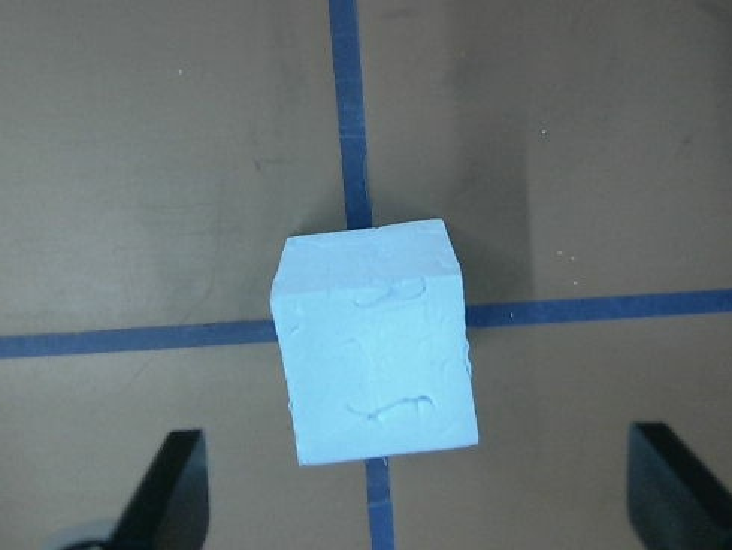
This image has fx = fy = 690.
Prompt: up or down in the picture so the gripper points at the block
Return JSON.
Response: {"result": "up"}

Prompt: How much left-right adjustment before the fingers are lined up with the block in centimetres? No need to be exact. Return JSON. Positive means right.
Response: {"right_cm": -1}

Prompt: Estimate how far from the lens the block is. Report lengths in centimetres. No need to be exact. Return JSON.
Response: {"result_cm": 21}

